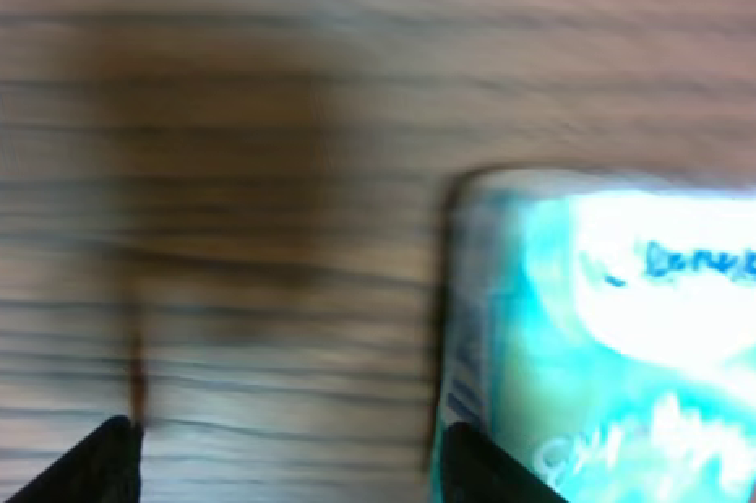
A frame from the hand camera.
The forward offset of the teal packet from the gripper's fingertips along the tool axis is 1.3 centimeters.
The off-center distance of the teal packet from the gripper centerline is 6.2 centimeters to the right.
Looking through the wrist camera, the vertical separation between the gripper's forward line and the teal packet is 3.0 centimeters up.
